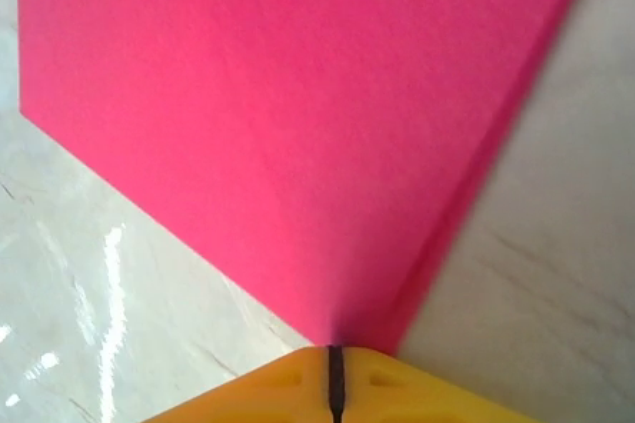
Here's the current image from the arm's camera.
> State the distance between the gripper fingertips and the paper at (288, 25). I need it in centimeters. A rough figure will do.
6 centimeters
